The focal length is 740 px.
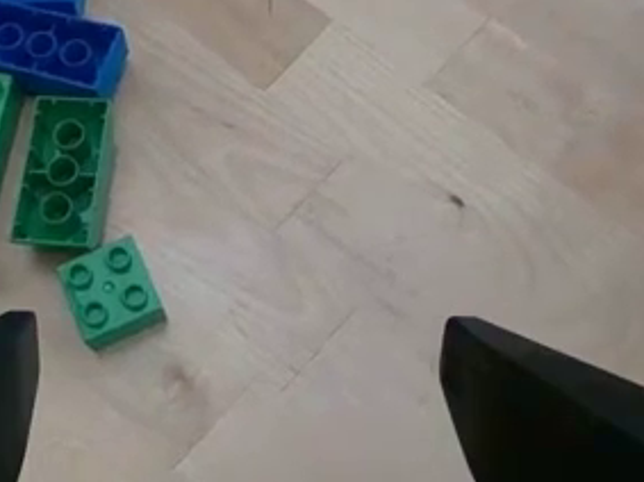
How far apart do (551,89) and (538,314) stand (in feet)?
0.327

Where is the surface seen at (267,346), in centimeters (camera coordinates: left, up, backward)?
(2.2, -4.0, -28.6)

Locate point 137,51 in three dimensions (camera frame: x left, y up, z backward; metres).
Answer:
(0.084, 0.087, -0.322)

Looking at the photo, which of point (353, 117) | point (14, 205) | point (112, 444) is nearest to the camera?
point (112, 444)

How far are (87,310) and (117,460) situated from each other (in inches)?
2.23

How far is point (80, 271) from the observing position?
10.58 inches

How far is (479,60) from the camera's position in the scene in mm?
335

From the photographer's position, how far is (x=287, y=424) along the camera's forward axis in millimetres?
277

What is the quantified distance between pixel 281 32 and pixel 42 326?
16.6 centimetres

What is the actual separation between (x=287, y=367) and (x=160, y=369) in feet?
0.160

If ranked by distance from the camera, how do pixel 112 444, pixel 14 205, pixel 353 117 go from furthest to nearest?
pixel 353 117 > pixel 14 205 > pixel 112 444

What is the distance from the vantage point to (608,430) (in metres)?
0.079

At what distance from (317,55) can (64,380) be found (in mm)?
176

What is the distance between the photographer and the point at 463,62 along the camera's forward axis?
1.097 ft

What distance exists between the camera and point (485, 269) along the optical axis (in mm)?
305

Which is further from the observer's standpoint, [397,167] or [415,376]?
[397,167]

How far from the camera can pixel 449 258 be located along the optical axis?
30.5 cm

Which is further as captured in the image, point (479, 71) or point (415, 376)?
point (479, 71)

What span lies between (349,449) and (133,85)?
0.177m

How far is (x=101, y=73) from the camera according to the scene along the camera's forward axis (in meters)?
0.295

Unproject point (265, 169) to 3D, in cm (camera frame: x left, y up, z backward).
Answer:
(2.5, 3.0, -30.9)

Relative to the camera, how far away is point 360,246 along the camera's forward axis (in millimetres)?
302
